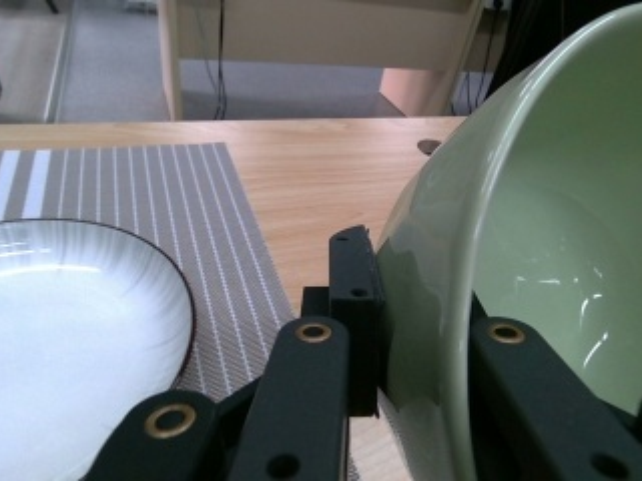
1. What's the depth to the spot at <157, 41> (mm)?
Depth: 2497 millimeters.
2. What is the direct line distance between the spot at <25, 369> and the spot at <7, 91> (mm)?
Around 2027 millimeters, point to point.
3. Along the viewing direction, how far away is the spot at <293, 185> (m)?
0.405 meters from the camera.
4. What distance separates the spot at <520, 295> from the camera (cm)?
15.9 centimeters or so.
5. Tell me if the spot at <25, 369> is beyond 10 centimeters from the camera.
yep
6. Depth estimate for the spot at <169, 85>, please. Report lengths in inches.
The spot at <169, 85> sits about 65.3 inches away.
